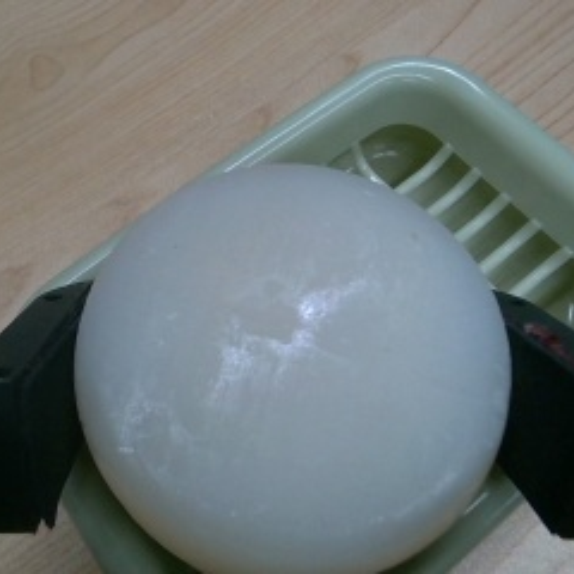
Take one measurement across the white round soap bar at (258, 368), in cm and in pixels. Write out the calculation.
Physical size ≈ 6.1 cm
Edges: (77, 368), (508, 368)
Size in the image = 508 − 77 = 431 px
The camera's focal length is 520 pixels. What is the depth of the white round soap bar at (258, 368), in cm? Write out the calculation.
Depth = focal length × physical size ÷ size in the image = 520 × 6.1 ÷ 431 = 7.4 cm
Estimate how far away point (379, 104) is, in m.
0.12
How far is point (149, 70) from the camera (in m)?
0.16
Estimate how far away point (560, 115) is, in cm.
14.9
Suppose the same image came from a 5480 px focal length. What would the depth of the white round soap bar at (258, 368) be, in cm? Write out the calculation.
Depth = focal length × physical size ÷ size in the image = 5480 × 6.1 ÷ 431 = 77.6 cm
